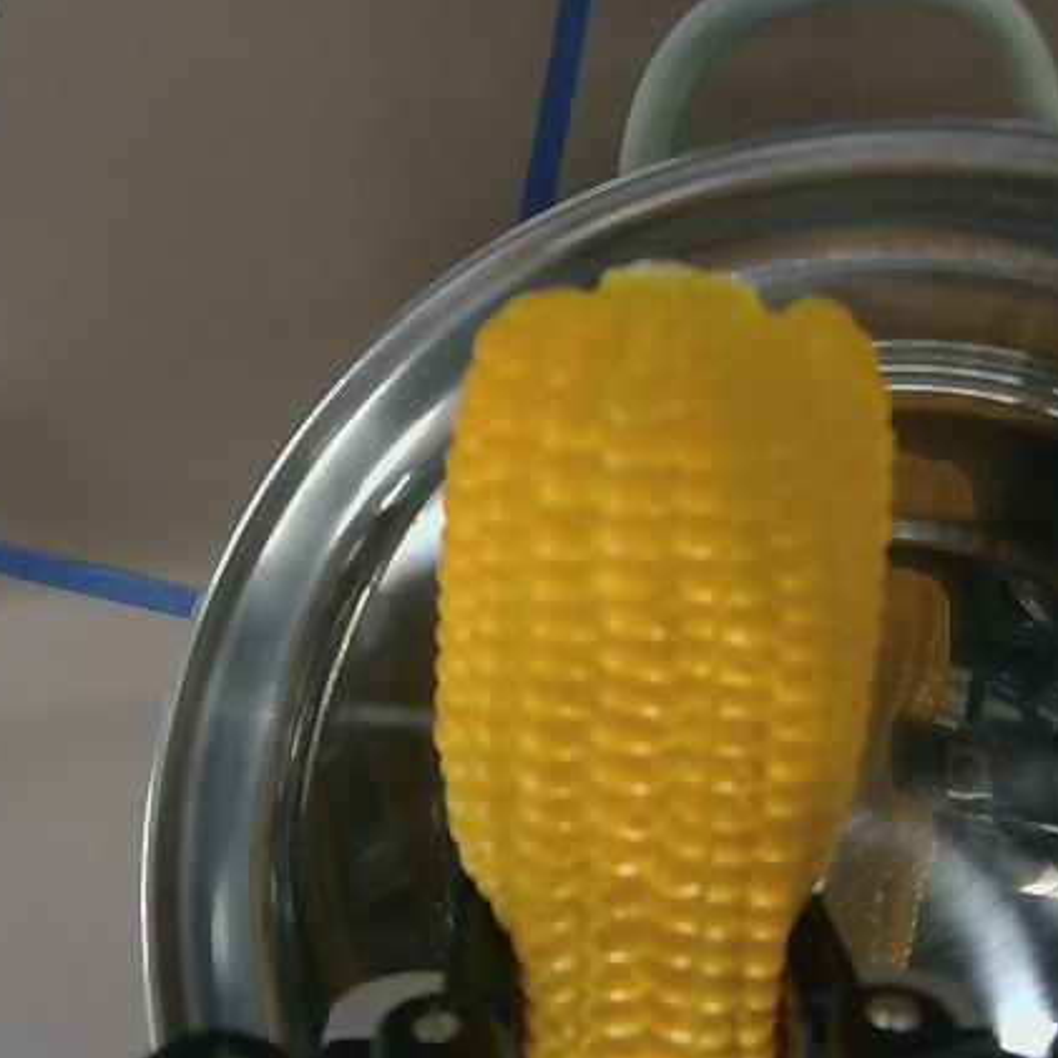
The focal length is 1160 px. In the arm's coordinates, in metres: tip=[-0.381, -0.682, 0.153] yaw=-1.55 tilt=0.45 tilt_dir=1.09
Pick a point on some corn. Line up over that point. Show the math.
Corn: pixel (672, 456)
Going straight down, the gripper lands at: (627, 921)
Error right in the image ~ 0.020 m
Error up in the image ~ 0.058 m
Image right, in the arm's axes = (cos(yaw), sin(yaw)) = (cos(-1.55), sin(-1.55)) = (0.021, -1.000)
Image up, in the arm's axes = (-sin(yaw), cos(yaw)) = (1.000, 0.021)
Move = error right * image right + error up * image up = 0.020 * (0.021, -1.000) + 0.058 * (1.000, 0.021) = (0.058, -0.019) m
Goal = tip + move = (-0.381, -0.682) + (0.058, -0.019) = (-0.323, -0.701) m
Distance to move = sqrt(0.058**2 + (-0.019)**2) = 0.061 m
Already lined up (within 0.02 m)? 0.061 >= 0.02, so no
